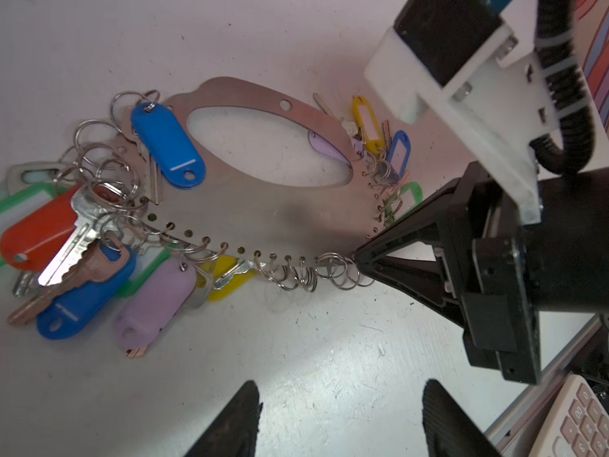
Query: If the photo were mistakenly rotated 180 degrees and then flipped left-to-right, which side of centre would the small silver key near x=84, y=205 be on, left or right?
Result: left
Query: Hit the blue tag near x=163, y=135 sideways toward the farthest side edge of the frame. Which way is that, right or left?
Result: right
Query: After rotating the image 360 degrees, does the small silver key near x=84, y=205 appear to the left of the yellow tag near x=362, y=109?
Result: yes
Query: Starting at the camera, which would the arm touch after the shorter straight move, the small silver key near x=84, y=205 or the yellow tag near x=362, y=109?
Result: the small silver key
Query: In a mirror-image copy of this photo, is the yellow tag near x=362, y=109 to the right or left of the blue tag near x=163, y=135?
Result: left
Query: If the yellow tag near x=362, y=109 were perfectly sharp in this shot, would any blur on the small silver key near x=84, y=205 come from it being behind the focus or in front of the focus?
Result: in front of the focus
